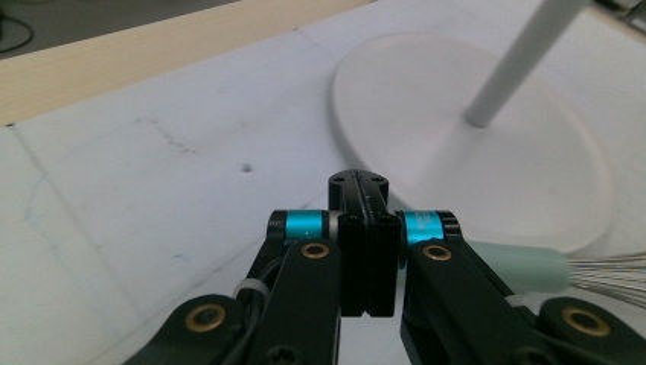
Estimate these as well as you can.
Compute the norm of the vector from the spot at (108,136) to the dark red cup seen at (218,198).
I don't see any dark red cup in this image.
